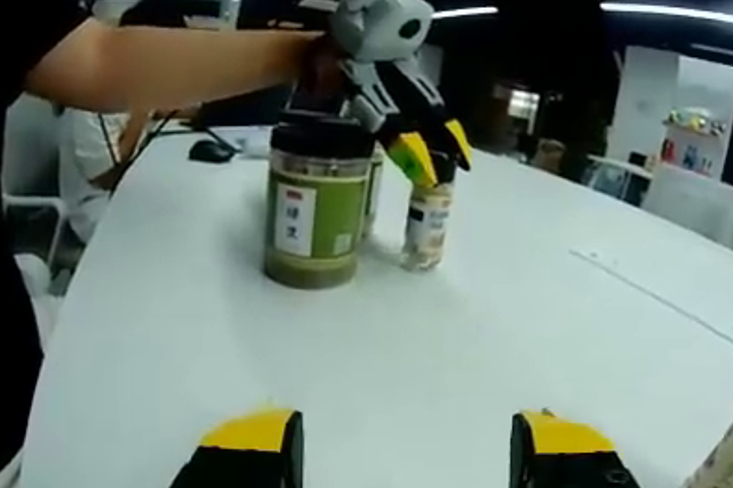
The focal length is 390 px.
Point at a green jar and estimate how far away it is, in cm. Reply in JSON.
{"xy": [320, 156], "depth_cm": 27.4}
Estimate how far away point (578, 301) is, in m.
0.36
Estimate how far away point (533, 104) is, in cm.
518.2
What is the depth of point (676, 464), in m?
0.16
